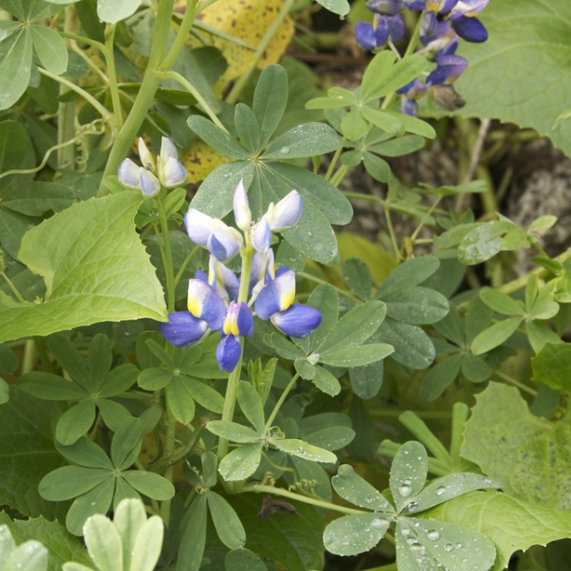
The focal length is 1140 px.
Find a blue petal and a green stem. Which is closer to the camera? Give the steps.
Blue petal: pixel (297, 320), depth ≈ 42.2 cm
Green stem: pixel (301, 498), depth ≈ 46.7 cm
Comparison: 42.2 < 46.7
Answer: blue petal
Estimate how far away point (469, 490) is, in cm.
46.4
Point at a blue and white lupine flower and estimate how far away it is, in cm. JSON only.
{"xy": [234, 335], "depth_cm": 41.6}
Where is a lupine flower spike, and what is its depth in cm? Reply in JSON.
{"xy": [226, 283], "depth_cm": 43.4}
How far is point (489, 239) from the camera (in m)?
0.575
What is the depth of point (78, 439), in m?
0.485
